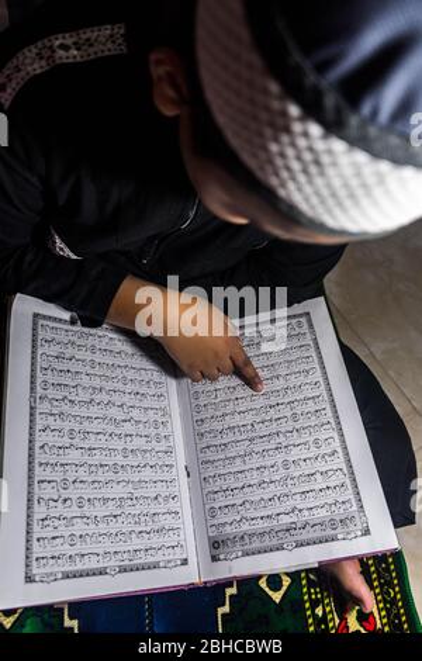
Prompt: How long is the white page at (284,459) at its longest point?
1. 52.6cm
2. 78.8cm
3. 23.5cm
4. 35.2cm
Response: 3

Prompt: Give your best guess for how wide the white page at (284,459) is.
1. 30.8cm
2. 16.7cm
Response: 2

